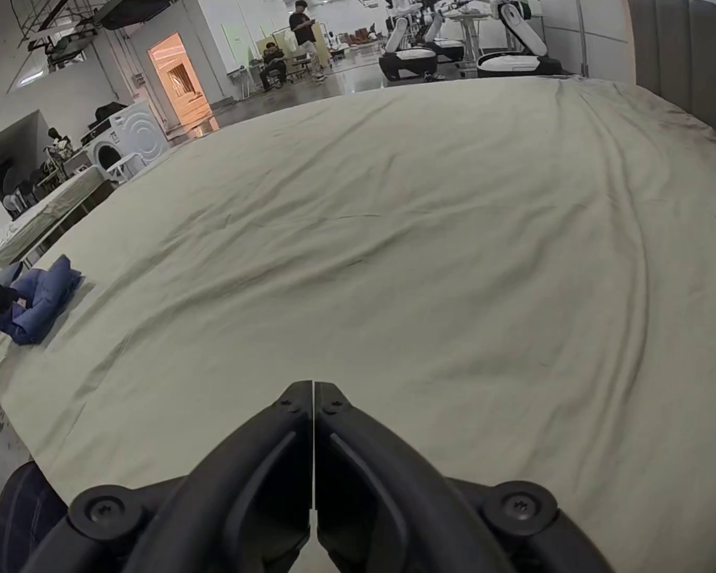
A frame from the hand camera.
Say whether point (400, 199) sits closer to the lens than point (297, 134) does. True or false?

true

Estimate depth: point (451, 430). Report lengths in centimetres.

approx. 15.8 centimetres

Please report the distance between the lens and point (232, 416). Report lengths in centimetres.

approx. 18.3 centimetres

